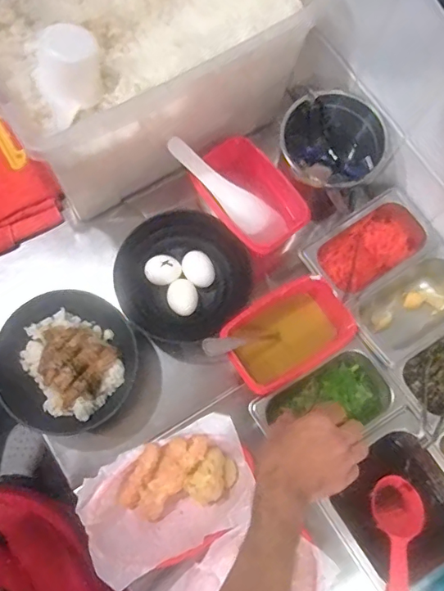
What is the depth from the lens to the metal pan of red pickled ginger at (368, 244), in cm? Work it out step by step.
Opposite edges: (310, 272), (410, 201)
Real span parallel to the image plane ≈ 16.9 cm
Span in pixels = sqrt((410 - 310)^2 + (272 - 201)^2) = 123 px
Focal length ≈ 490 px
Distance = focal length * real span / span in pixels = 490 * 16.9 / 123 = 67.3 cm
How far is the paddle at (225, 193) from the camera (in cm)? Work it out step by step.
Opposite edges: (166, 146), (282, 236)
Real span parallel to the image plane ≈ 19.9 cm
Span in pixels = sqrt((282 - 166)^2 + (236 - 146)^2) = 147 px
Distance = focal length * real span / span in pixels = 490 * 19.9 / 147 = 66.3 cm
